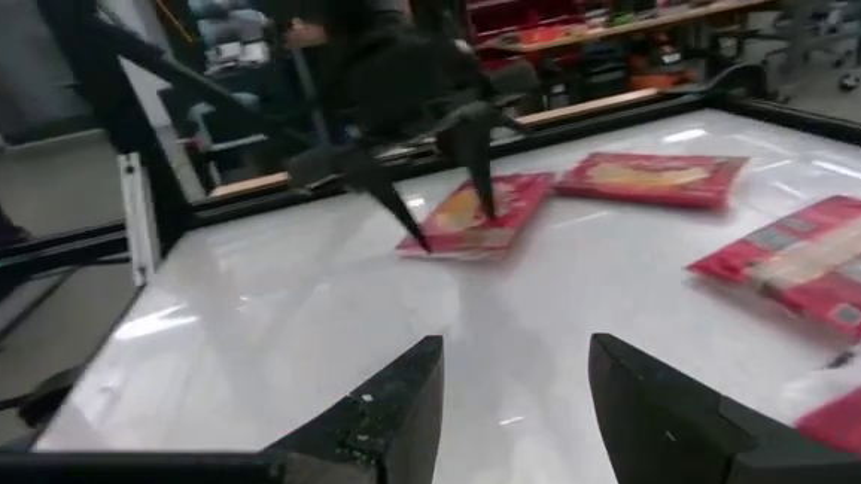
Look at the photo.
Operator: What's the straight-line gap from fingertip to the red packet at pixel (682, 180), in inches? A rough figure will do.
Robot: 15 in
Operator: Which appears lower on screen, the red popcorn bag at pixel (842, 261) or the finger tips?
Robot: the finger tips
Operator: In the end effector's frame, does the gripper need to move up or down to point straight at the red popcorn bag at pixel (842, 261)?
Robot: down
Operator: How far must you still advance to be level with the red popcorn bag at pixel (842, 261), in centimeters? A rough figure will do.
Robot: 19 cm
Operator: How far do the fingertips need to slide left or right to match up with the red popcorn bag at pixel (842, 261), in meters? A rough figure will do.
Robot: right: 0.22 m
